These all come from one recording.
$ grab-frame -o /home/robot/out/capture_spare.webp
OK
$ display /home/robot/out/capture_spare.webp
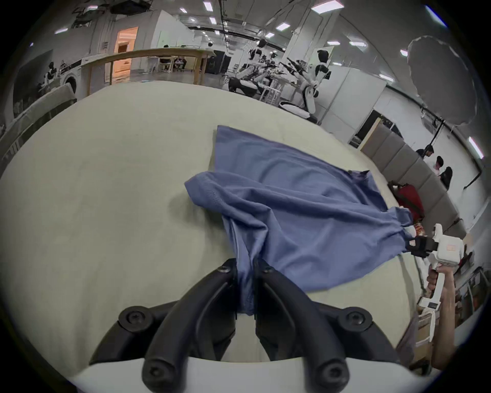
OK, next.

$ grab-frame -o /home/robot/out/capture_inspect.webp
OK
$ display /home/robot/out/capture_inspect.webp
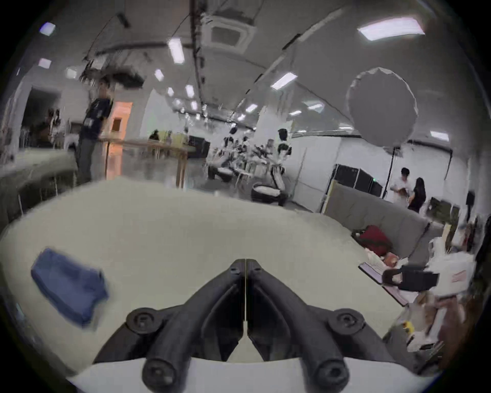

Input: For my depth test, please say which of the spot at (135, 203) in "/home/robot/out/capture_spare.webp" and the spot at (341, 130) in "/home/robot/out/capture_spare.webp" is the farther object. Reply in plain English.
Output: Of the spot at (135, 203) in "/home/robot/out/capture_spare.webp" and the spot at (341, 130) in "/home/robot/out/capture_spare.webp", the camera is farther from the spot at (341, 130) in "/home/robot/out/capture_spare.webp".
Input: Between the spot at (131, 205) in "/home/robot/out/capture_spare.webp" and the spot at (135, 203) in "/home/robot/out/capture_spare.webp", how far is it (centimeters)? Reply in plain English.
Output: Measured point to point, the spot at (135, 203) in "/home/robot/out/capture_spare.webp" and the spot at (131, 205) in "/home/robot/out/capture_spare.webp" are 0.5 cm apart.
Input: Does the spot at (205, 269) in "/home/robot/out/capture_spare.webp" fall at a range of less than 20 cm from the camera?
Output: Yes.
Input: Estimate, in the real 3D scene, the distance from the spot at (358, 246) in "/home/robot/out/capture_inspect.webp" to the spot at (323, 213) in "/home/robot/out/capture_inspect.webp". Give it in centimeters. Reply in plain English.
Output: The distance of the spot at (358, 246) in "/home/robot/out/capture_inspect.webp" from the spot at (323, 213) in "/home/robot/out/capture_inspect.webp" is about 63.6 cm.
